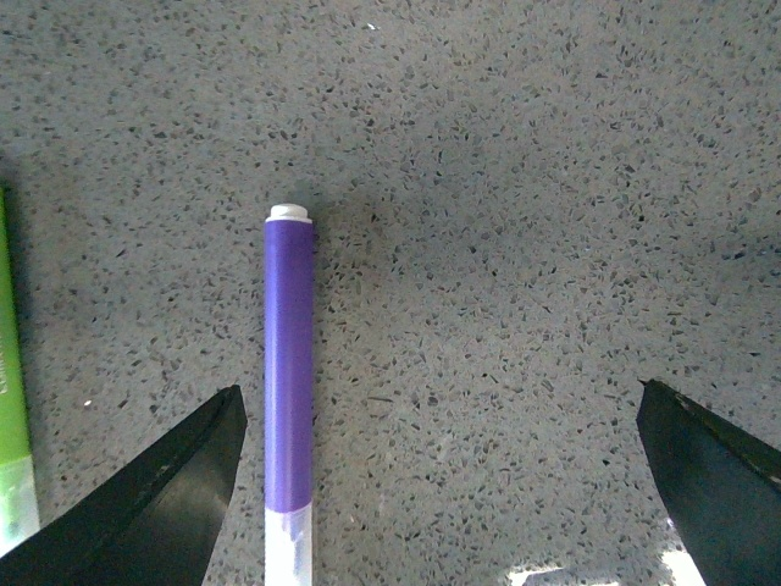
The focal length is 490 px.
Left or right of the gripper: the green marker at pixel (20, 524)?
Left.
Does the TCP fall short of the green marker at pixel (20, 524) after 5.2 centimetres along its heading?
no
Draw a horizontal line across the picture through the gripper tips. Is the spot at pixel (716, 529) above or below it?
Below.
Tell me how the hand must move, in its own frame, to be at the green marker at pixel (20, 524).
Left 13.2 centimetres / down 7.6 centimetres / forward 2.5 centimetres.
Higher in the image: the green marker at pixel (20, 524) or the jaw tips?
The jaw tips.
